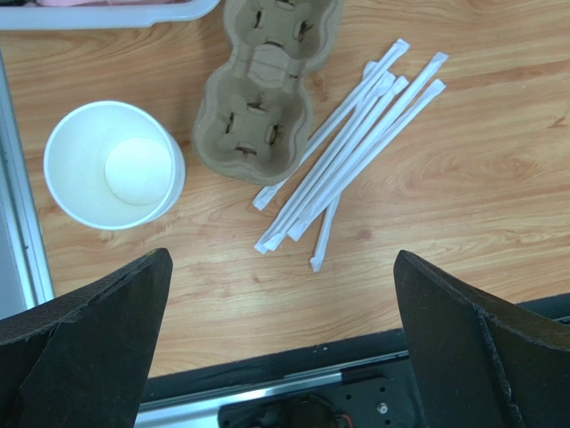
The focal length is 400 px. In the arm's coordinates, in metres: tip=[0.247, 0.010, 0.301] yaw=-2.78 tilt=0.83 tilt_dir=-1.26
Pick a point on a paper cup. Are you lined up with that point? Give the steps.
Paper cup: pixel (135, 189)
Where the gripper would land if lowered straight down: (268, 215)
Error right in the image ≈ -0.128 m
Error up in the image ≈ 0.026 m
Image right, in the arm's axes = (cos(yaw), sin(yaw)) = (cos(-2.78), sin(-2.78)) = (-0.935, -0.354)
Image up, in the arm's axes = (-sin(yaw), cos(yaw)) = (0.354, -0.935)
Move = error right × image right + error up × image up = -0.128 × (-0.935, -0.354) + 0.026 × (0.354, -0.935) = (0.129, 0.021) m
New position = tip + move = (0.247, 0.010) + (0.129, 0.021) = (0.376, 0.031) m
Distance to move = √(0.129² + 0.021²) = 0.131 m
Lined up (within 0.02 m)? 0.131 ≥ 0.02, so no
